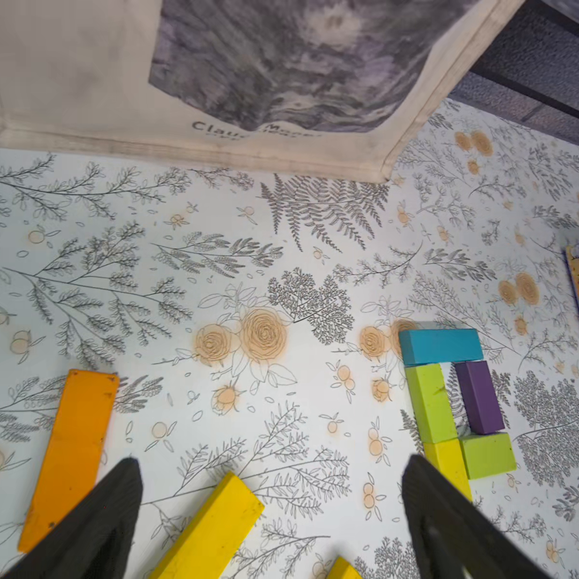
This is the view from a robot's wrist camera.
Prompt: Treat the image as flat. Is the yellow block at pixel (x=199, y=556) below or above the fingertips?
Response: below

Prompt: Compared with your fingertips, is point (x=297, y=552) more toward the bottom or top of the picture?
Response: bottom

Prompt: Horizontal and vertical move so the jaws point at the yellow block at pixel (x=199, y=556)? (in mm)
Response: left by 40 mm and down by 132 mm

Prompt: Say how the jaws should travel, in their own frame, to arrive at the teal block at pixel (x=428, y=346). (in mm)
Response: right by 149 mm, down by 94 mm and forward by 184 mm

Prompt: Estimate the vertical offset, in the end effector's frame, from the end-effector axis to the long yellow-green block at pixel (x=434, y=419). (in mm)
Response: down by 133 mm

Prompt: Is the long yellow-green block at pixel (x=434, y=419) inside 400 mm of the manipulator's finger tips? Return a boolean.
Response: true

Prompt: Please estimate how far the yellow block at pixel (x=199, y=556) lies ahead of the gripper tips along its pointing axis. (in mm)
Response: 43 mm

